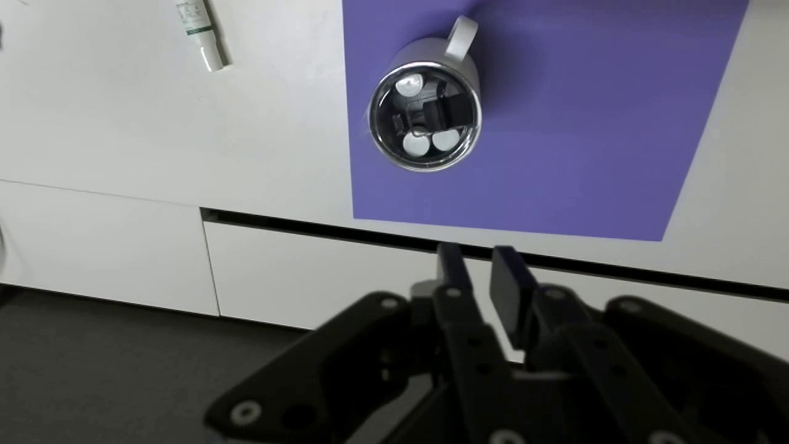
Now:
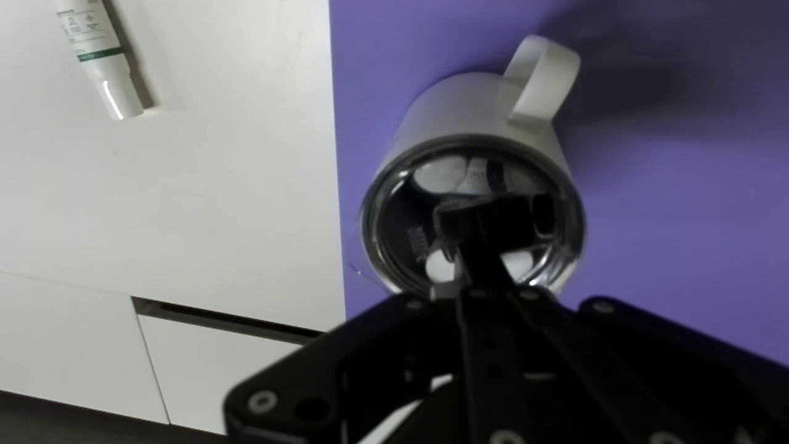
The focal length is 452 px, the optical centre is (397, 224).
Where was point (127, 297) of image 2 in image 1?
[196, 208]
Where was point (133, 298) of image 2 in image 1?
[201, 209]
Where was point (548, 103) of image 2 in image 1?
[462, 47]
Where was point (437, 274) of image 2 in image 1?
[409, 147]
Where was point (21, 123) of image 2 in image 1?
[135, 79]
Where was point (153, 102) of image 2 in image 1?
[228, 62]
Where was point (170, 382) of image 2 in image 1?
[222, 277]
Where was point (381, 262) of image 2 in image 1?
[377, 139]
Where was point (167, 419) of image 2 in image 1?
[218, 311]
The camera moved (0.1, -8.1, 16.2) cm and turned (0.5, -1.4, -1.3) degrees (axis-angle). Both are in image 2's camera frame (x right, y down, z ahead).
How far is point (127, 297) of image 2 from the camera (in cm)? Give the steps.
In image 1: (196, 208)
Lens distortion: small
With the camera's turn undone = (196, 208) rotated by (-0.5, 1.4, 1.3) degrees = (210, 208)
Disparity in y = 208 − 297 = -89 px
Pixels from centre = 208 − 224 = -16 px
Depth = (focal length × move down − pixels from centre × move ahead) / disparity = (452 × (-8.1) − (-16) × 16.2) / (-89) = (-3661.2 − (-259.2)) / (-89) = -3402 / (-89) = 38.2 cm
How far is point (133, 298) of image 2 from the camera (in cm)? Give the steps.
In image 1: (201, 209)
Lens distortion: small
With the camera's turn undone = (201, 209) rotated by (-0.5, 1.4, 1.3) degrees = (214, 209)
Disparity in y = 209 − 298 = -89 px
Pixels from centre = 209 − 224 = -15 px
Depth = (focal length × move down − pixels from centre × move ahead) / disparity = (452 × (-8.1) − (-15) × 16.2) / (-89) = (-3661.2 − (-243)) / (-89) = -3418.2 / (-89) = 38.4 cm
